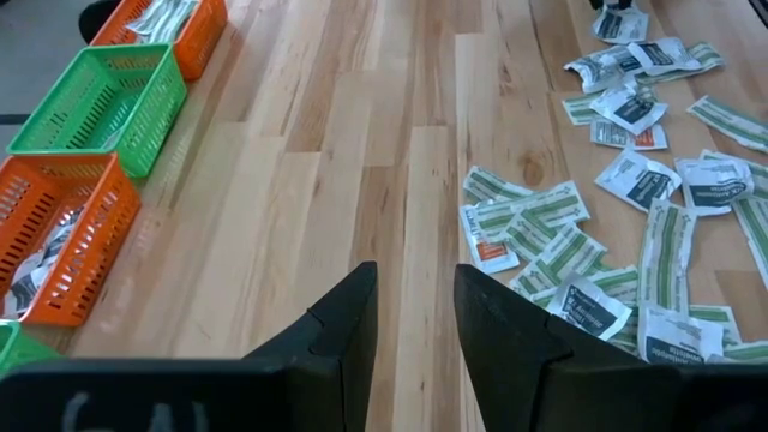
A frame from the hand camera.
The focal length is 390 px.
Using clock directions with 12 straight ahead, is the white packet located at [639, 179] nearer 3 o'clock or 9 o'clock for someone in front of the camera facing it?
9 o'clock
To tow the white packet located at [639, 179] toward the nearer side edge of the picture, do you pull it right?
Yes
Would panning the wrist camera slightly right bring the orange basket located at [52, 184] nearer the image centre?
No
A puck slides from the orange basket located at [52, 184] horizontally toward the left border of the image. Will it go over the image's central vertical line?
No
